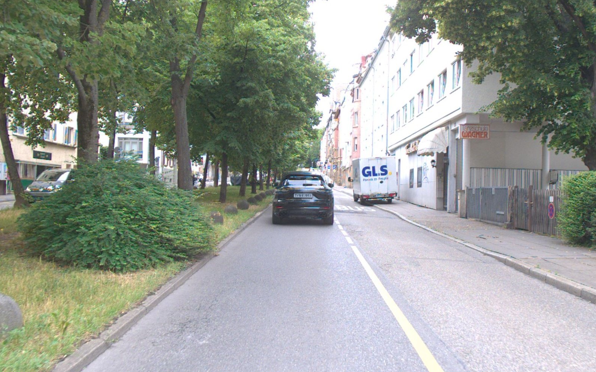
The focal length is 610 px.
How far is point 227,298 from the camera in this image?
25.0ft

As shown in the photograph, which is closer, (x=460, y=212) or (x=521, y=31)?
(x=521, y=31)

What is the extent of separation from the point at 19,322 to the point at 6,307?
0.17 meters

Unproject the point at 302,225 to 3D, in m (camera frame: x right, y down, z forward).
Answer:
(0.14, 1.26, 20.39)

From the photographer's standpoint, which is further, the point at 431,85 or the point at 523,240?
the point at 431,85

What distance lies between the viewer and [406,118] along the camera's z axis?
1526 inches

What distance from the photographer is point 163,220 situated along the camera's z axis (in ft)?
30.1

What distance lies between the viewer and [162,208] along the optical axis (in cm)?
916

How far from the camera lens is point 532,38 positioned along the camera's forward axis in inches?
748

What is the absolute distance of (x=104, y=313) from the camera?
5891 mm

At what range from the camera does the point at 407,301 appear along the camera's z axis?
7.48m

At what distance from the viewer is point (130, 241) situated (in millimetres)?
8707

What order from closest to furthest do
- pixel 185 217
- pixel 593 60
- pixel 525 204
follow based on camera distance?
pixel 185 217, pixel 593 60, pixel 525 204

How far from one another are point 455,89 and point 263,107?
8.98 metres

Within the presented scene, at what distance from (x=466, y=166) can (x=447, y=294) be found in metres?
18.4

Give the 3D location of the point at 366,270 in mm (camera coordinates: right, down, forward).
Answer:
(1130, 1329, 10051)

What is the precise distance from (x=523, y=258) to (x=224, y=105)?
1531 centimetres

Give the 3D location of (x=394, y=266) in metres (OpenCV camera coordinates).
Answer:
(1.69, 1.35, 10.69)

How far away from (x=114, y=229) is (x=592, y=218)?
10.7 meters

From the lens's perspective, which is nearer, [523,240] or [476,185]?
[523,240]

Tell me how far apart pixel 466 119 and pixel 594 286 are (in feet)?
55.3

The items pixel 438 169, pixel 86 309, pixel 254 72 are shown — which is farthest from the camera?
pixel 438 169

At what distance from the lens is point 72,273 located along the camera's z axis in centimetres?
802
